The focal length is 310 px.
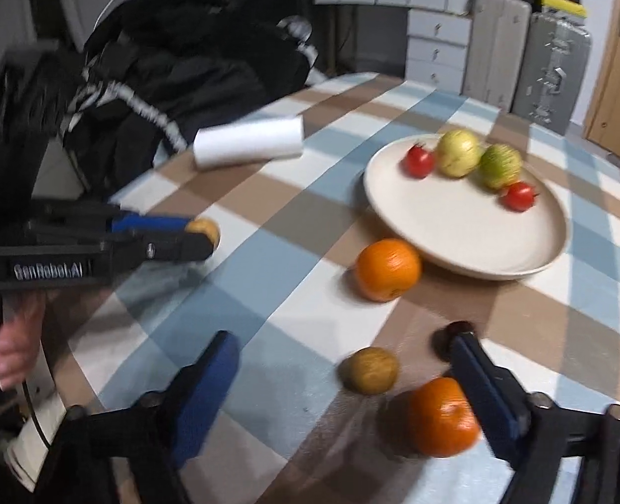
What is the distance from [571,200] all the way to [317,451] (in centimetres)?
37.3

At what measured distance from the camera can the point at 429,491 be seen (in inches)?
4.58

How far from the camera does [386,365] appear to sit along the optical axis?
5.82 inches

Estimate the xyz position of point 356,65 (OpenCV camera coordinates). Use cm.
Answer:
(32.1, -145.5, 204.2)

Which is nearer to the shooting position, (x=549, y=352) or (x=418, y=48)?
(x=549, y=352)

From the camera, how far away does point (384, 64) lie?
1932 millimetres

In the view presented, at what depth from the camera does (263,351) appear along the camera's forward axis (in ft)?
0.61

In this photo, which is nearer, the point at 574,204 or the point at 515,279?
the point at 515,279

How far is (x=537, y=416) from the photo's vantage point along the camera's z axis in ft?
0.18

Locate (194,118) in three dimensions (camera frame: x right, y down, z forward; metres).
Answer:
(-0.258, -0.288, 0.590)

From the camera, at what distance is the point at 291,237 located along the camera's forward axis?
0.25 metres

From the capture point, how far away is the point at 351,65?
204.8 cm

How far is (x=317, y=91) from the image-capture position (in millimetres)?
494

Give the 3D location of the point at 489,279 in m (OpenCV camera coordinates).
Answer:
(0.125, 0.019, 0.187)

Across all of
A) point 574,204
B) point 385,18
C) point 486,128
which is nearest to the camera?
point 574,204

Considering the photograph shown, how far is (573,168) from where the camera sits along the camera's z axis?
310 millimetres

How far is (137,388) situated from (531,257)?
31.8cm

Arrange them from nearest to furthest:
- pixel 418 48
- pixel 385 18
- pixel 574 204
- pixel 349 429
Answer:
1. pixel 349 429
2. pixel 574 204
3. pixel 418 48
4. pixel 385 18

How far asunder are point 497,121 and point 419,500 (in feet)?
1.71

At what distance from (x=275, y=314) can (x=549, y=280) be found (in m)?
0.22

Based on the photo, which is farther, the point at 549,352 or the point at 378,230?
the point at 378,230

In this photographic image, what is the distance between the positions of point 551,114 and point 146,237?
5.908 ft

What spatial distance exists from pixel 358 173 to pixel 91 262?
0.851 ft
